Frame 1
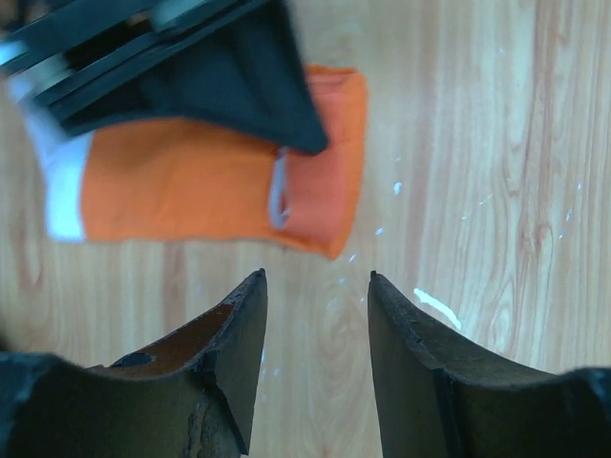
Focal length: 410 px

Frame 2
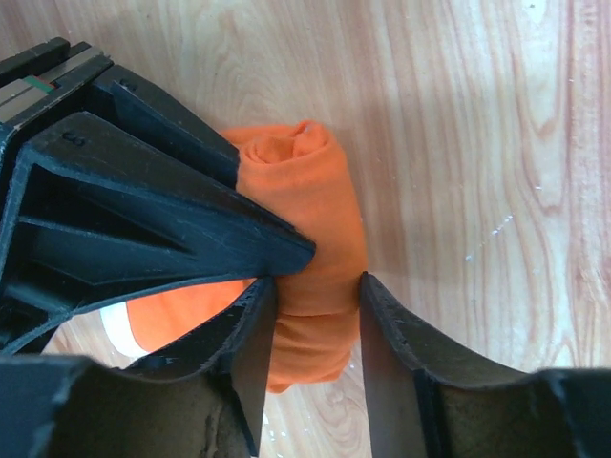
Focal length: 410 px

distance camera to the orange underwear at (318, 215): 5.1 inches.
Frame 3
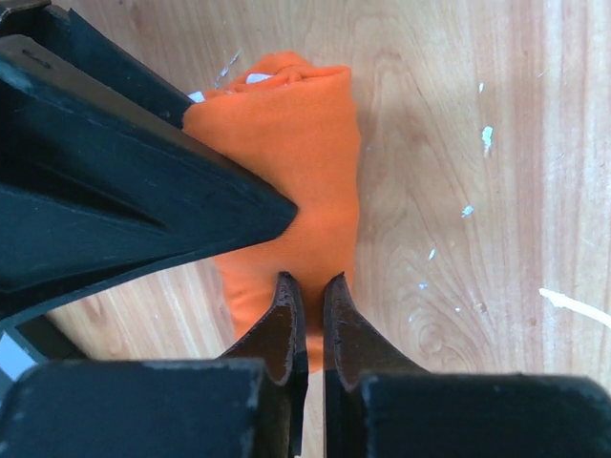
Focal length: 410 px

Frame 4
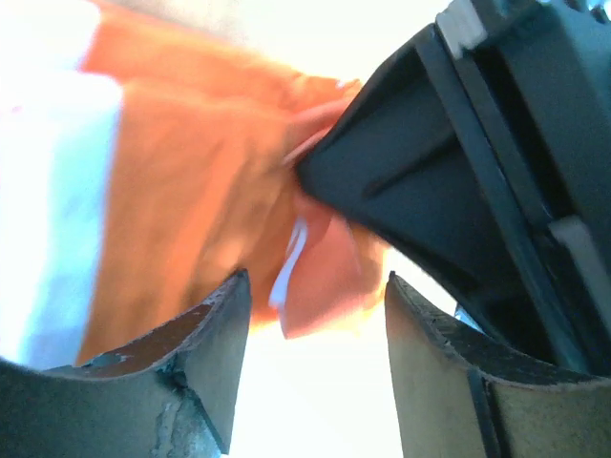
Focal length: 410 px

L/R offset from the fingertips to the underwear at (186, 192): Left: 1.6 inches.
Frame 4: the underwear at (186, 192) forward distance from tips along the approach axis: 0.5 inches.
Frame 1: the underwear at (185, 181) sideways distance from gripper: Left: 2.7 inches.
